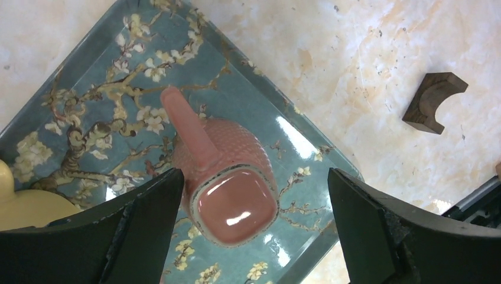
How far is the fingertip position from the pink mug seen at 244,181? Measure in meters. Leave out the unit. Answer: 0.008
